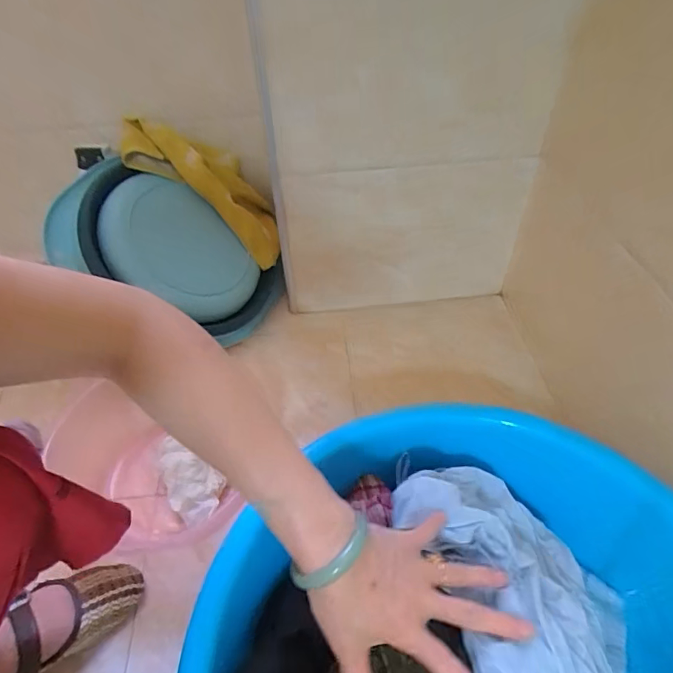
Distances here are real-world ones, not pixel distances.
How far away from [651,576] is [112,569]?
614 millimetres

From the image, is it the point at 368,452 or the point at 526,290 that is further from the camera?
the point at 526,290

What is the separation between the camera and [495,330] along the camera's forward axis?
0.87 meters

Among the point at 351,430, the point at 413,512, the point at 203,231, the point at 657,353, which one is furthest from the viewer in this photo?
the point at 203,231

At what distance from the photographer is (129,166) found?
764 millimetres

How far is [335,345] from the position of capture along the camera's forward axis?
2.709 feet

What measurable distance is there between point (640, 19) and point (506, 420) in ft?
1.73

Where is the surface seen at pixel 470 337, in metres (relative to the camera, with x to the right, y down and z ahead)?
(0.250, 0.002, 0.859)

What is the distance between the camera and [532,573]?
1.355ft

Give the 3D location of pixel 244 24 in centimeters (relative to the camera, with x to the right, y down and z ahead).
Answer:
(-12.5, -42.2, 62.6)

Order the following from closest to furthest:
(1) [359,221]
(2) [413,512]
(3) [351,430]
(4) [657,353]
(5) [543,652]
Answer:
(5) [543,652] → (2) [413,512] → (3) [351,430] → (4) [657,353] → (1) [359,221]

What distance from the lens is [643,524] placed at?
481 mm

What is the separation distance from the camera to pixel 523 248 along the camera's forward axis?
0.82m

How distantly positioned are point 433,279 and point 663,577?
54.9cm

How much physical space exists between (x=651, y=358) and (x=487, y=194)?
33.7cm

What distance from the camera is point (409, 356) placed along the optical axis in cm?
82.1

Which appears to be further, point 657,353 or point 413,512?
point 657,353

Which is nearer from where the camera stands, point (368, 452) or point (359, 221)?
point (368, 452)

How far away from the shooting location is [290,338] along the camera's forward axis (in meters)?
0.85

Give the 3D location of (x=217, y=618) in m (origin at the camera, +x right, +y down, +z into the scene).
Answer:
(-0.107, 0.253, 0.414)

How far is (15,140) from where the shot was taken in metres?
0.81

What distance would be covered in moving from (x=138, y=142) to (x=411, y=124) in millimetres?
445

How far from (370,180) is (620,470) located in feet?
1.62
